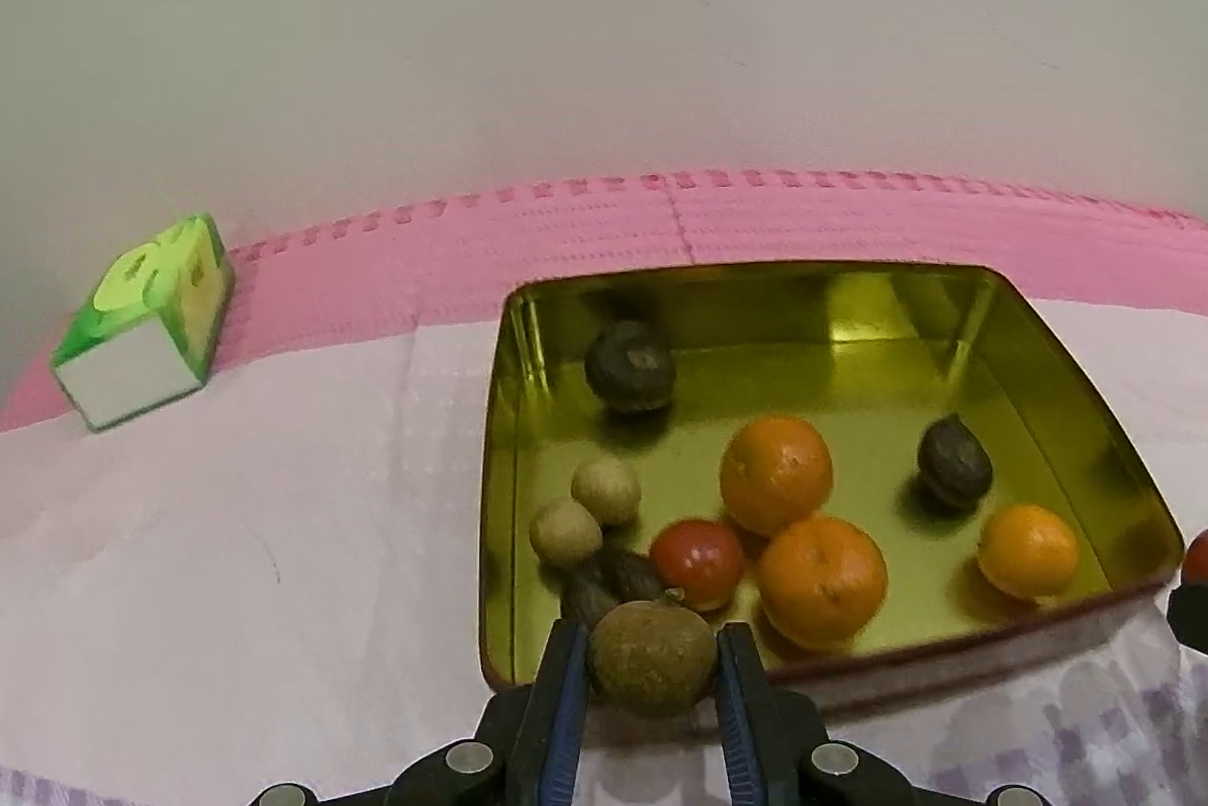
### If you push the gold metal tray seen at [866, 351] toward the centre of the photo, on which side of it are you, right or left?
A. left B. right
B

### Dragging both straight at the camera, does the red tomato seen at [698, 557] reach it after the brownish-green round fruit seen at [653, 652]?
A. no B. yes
B

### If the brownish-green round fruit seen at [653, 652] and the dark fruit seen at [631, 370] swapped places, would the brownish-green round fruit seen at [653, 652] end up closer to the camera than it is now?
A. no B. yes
A

